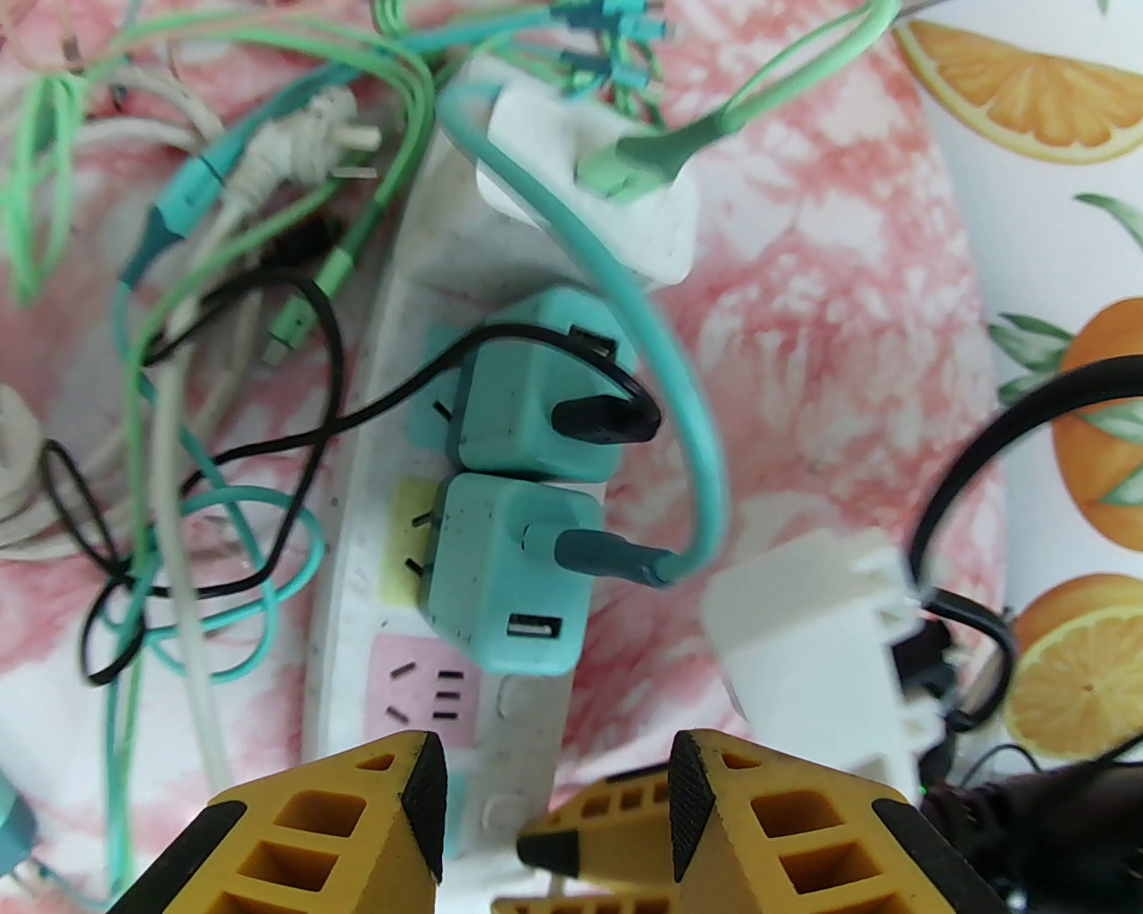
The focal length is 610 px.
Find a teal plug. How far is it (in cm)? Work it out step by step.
Location: (502, 601)
Edges: (492, 672), (524, 481)
Size in the image = sqrt((524 - 492)**2 + (672 - 481)**2) = 194 px
True size ~ 4.0 cm
Distance = focal length * true size / size in the image = 610 * 4.0 / 194 = 12.6 cm
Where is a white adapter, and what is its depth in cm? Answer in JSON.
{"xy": [804, 623], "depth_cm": 9.7}
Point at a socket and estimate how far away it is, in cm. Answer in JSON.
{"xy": [426, 686], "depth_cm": 15.5}
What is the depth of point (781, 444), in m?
0.275
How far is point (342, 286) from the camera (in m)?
0.172
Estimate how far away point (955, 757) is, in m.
0.429
